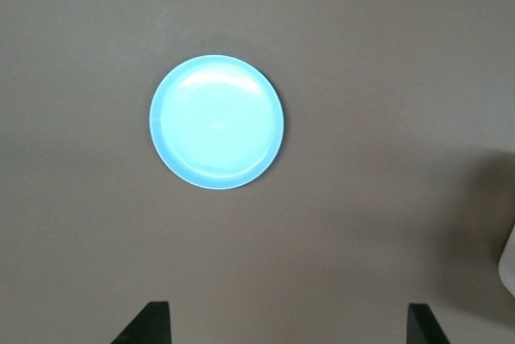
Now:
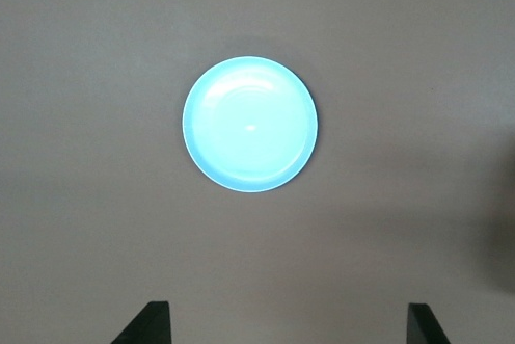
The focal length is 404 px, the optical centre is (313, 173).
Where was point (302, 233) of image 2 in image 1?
[261, 233]
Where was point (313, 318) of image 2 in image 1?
[265, 317]
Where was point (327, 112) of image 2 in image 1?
[295, 117]
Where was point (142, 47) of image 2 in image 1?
[116, 35]
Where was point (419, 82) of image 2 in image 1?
[388, 96]
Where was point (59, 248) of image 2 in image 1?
[17, 227]
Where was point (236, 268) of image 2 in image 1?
[193, 262]
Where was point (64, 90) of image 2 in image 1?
[34, 70]
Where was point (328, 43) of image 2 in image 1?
[302, 48]
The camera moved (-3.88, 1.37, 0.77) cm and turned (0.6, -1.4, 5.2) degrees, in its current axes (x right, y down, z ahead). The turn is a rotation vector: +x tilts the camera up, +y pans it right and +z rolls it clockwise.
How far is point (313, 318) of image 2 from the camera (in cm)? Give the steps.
In image 1: (265, 317)
Lens distortion: small
With the camera's turn undone = (265, 317) rotated by (-0.6, 1.4, -5.2) degrees = (288, 325)
Shift in x = 288 - 313 = -25 px
Pixels from centre = 288 - 313 = -25 px
Depth = (focal length * move right - pixels from centre * move ahead) / shift = (404 * (-3.88) - (-25) * 0.77) / (-25) = (-1567.52 - (-19.25)) / (-25) = -1548.27 / (-25) = 61.9 cm
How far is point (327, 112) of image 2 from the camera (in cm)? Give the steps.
In image 1: (295, 117)
Lens distortion: small
With the camera's turn undone = (295, 117) rotated by (-0.6, 1.4, -5.2) degrees = (300, 123)
Shift in x = 300 - 327 = -27 px
Pixels from centre = 300 - 313 = -13 px
Depth = (focal length * move right - pixels from centre * move ahead) / shift = (404 * (-3.88) - (-13) * 0.77) / (-27) = (-1567.52 - (-10.01)) / (-27) = -1557.51 / (-27) = 57.7 cm
